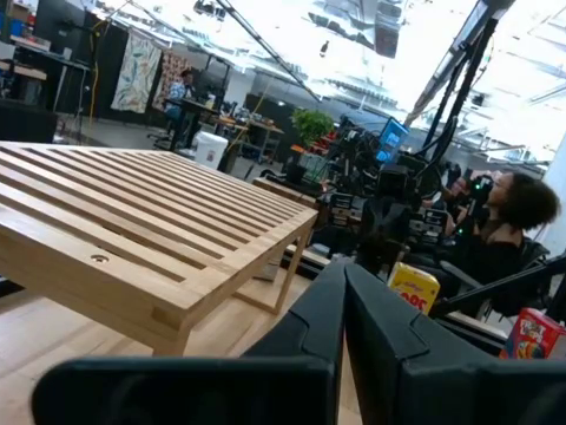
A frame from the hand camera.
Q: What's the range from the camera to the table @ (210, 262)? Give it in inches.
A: 9.5
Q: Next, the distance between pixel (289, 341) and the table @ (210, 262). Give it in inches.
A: 7.2
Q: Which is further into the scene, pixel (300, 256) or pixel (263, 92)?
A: pixel (263, 92)
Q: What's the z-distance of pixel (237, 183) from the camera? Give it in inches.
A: 21.8
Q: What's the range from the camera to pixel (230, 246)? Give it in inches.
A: 11.0
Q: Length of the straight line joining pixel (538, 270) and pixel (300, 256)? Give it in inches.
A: 18.5
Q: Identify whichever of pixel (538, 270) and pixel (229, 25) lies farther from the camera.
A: pixel (229, 25)
